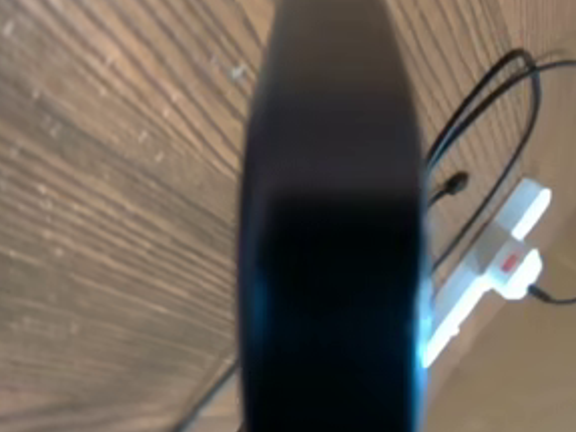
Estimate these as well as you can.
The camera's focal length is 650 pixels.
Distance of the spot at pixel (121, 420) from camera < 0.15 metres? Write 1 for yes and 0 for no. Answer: 0
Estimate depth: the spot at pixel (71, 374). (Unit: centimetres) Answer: roughly 25.2 centimetres
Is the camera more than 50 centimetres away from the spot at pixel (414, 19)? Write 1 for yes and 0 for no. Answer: 0
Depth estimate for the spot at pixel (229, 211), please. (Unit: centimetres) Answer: roughly 26.5 centimetres
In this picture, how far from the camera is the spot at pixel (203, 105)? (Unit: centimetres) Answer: roughly 21.7 centimetres
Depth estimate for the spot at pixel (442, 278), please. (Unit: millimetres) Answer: roughly 579 millimetres
